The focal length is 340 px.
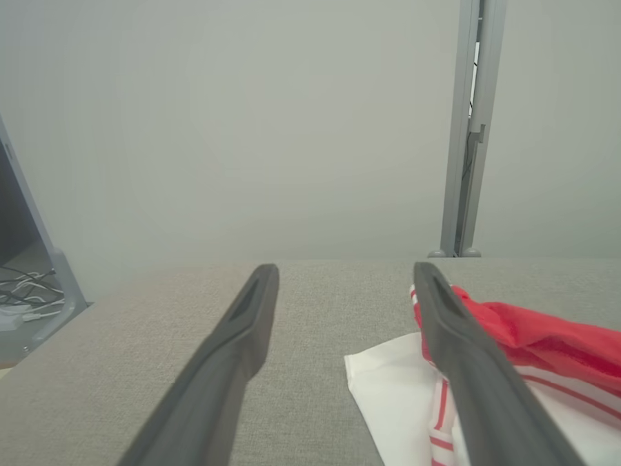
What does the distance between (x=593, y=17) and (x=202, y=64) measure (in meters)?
0.698

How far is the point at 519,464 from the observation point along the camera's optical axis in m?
0.048

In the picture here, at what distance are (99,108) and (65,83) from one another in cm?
8.0

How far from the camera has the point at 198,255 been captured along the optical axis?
854 mm

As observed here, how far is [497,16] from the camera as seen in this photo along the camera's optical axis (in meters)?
0.551

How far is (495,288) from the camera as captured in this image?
0.352 metres

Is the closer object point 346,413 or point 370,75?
point 346,413

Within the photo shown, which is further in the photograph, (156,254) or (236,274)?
(156,254)

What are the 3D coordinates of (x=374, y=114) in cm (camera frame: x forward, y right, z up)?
(64.7, 12.1, 22.7)

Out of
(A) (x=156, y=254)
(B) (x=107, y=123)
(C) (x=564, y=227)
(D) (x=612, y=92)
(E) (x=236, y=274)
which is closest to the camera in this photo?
(E) (x=236, y=274)

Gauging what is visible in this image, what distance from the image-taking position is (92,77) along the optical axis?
0.727 meters

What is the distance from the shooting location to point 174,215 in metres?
0.823

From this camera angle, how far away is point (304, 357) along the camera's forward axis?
0.932ft

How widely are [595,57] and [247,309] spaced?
75.8 centimetres

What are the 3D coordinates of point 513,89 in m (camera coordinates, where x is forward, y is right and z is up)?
(0.586, 0.370, 0.265)

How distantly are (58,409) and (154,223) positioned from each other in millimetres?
613

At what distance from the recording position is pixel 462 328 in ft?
0.246

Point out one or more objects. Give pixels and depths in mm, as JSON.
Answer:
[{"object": "garment", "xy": [586, 378], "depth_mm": 192}]
